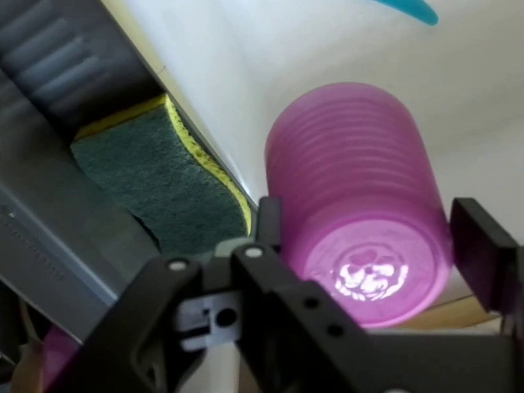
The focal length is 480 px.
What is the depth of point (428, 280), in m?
0.153
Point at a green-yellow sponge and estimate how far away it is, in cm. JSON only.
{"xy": [161, 177], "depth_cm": 30.8}
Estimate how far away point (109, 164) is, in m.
0.302
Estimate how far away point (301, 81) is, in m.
0.533
